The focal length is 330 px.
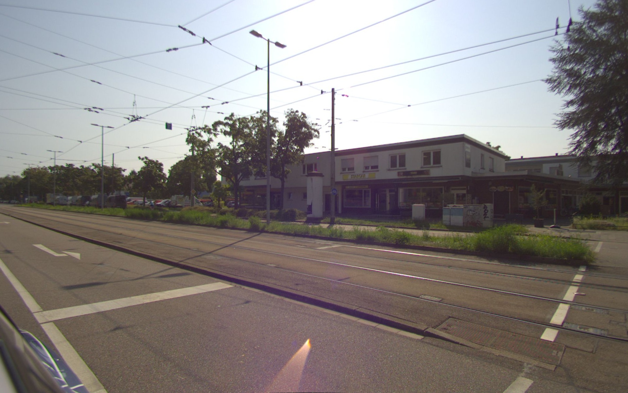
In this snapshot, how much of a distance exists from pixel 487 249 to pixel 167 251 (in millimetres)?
9995

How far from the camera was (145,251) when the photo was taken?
1033 cm

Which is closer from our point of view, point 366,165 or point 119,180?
point 366,165

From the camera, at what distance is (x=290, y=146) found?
1274 inches

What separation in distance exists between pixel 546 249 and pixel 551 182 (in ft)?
81.6

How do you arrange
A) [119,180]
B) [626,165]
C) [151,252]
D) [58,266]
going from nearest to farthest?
[58,266]
[151,252]
[626,165]
[119,180]

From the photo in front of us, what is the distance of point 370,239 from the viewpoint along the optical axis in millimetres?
12371

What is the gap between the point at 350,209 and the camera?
36.5 metres

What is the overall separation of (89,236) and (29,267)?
7.89 metres

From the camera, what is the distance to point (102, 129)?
38.6 meters

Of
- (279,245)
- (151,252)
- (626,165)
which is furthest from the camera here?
(626,165)

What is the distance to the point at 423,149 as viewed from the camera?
1136 inches

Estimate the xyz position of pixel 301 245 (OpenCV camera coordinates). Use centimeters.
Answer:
(-30, 179, 1215)

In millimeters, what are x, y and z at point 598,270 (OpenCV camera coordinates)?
(6930, 1739, 7822)

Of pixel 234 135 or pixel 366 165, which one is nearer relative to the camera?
pixel 366 165

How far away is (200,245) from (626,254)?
1408 centimetres

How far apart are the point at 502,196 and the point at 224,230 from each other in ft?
75.1

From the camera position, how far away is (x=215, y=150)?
1462 inches

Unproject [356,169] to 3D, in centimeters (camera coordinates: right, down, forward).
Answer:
(490, -254, 3362)

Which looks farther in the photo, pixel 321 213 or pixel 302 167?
pixel 302 167

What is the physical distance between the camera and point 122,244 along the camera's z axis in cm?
1210

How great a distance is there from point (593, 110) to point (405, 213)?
58.2 feet

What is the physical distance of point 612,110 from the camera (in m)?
26.9
